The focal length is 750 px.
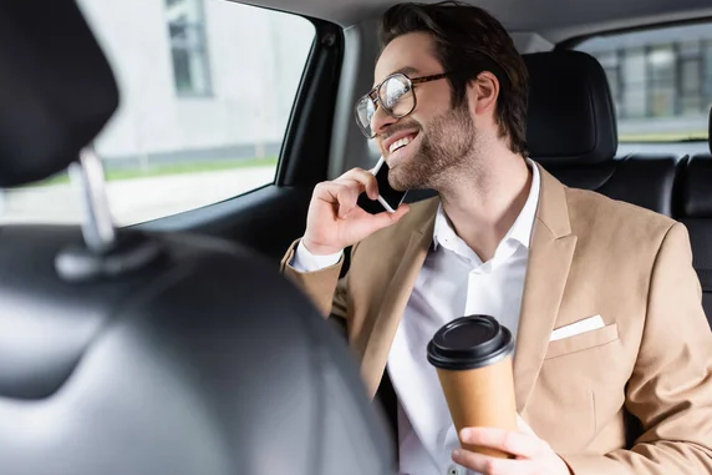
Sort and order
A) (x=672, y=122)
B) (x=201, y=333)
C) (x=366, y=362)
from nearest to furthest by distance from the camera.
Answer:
1. (x=201, y=333)
2. (x=366, y=362)
3. (x=672, y=122)

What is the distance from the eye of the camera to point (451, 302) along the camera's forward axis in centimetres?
147

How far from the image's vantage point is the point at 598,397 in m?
1.26

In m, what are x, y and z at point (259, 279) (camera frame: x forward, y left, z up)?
(0.57, 0.07, -0.03)

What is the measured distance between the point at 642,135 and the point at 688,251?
132 cm

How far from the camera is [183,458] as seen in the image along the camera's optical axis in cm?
50

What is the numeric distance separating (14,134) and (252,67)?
1.70m

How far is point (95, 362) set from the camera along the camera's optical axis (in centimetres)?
52

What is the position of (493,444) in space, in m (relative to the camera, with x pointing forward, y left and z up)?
(0.91, -0.17, -0.25)

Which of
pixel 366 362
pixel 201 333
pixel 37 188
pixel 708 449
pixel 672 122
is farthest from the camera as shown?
pixel 672 122

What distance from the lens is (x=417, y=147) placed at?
1.55 metres

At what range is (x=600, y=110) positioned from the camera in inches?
74.1

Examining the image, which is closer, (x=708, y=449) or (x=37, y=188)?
(x=37, y=188)

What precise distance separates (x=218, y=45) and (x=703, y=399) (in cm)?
146

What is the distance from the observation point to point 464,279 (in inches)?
57.9

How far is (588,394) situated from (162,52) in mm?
1231

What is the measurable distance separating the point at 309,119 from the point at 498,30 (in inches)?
35.9

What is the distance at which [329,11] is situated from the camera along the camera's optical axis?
2.26 metres

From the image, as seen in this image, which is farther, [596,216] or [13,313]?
[596,216]

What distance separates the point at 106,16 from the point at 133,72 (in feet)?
0.49

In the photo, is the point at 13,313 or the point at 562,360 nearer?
the point at 13,313

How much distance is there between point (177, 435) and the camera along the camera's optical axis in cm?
50

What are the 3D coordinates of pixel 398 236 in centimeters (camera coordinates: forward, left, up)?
(163, -9, 0)
